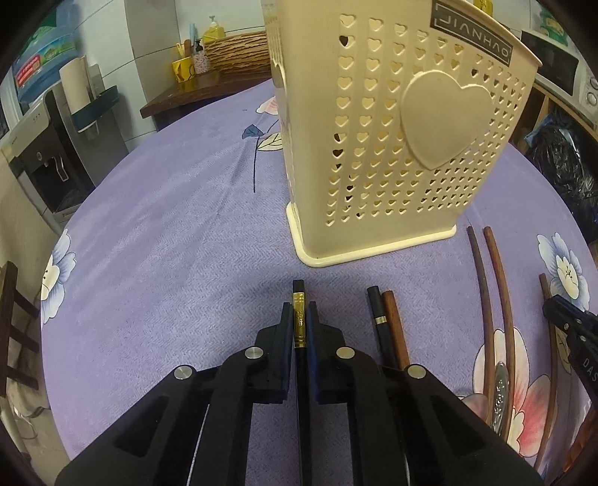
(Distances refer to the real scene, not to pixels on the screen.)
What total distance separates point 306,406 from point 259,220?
0.424ft

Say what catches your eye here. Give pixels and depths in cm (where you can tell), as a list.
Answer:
- cream utensil holder (392,141): 7.9 cm
- water dispenser (41,149)
- gold band (299,314)

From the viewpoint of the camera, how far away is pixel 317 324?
9.5cm

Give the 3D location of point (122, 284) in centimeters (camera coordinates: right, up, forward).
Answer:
(-13.9, -2.6, 14.0)

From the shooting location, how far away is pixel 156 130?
2.033 feet

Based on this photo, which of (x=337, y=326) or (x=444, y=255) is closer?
(x=337, y=326)

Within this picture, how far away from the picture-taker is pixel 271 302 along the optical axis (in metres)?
0.133

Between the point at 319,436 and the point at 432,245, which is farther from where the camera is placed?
the point at 432,245

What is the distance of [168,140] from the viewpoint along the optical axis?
264mm

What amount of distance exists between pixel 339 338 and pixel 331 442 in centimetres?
6.2

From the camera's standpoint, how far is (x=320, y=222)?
0.380 feet

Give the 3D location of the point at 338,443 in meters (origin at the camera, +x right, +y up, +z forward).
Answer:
(0.020, -0.098, 0.085)

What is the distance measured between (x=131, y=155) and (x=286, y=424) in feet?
1.237

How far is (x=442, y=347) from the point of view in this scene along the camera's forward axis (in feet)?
0.364

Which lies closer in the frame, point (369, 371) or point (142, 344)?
point (369, 371)

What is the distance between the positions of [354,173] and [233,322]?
0.103 meters

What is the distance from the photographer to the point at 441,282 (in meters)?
0.135

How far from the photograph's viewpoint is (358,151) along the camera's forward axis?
0.081 metres
